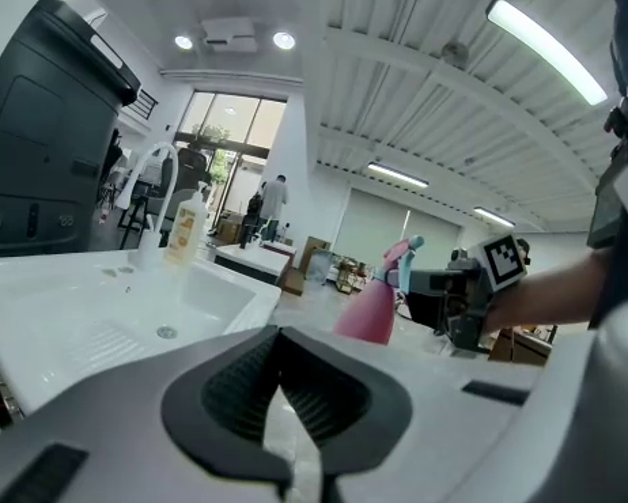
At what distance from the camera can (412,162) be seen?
139.89 inches

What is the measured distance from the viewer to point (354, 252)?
17.382ft

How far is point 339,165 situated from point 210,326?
4.949 metres

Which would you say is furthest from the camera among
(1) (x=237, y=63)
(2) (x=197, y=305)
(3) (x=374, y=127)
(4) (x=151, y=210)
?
(1) (x=237, y=63)

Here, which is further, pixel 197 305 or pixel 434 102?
pixel 434 102

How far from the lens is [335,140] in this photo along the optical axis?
134.83 inches

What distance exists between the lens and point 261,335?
0.097 meters

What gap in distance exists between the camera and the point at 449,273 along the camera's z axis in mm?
265

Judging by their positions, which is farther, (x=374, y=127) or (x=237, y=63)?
(x=237, y=63)

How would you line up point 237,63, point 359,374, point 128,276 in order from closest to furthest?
point 359,374, point 128,276, point 237,63

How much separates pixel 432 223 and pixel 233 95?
6.817m

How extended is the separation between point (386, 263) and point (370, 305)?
67mm

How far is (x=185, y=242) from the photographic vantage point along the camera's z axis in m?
0.618

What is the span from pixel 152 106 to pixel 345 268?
7.489 m

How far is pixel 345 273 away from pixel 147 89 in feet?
25.387

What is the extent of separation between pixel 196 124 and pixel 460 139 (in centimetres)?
643.7

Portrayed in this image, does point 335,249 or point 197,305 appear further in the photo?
point 335,249

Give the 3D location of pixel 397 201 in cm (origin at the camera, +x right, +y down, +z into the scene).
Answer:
(221.6, -126.2, 521.9)

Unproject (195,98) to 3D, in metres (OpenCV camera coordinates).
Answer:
(-3.592, -4.802, 4.696)

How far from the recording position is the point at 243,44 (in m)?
3.418

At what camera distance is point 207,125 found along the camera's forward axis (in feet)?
15.782

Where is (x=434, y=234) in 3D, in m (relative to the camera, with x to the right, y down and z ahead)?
(3.299, -0.411, 5.359)

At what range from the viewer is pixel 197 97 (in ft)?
15.411
